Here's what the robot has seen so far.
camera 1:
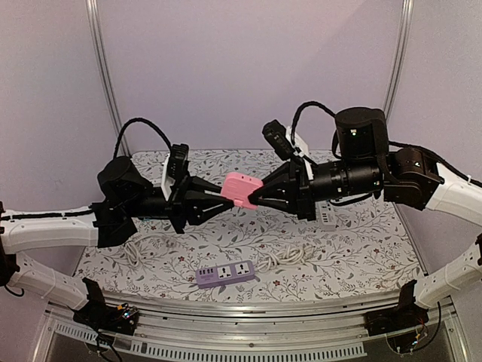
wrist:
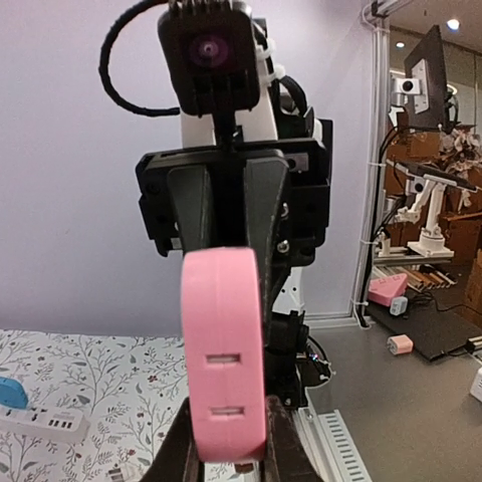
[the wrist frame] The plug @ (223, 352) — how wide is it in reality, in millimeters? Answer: 17 mm
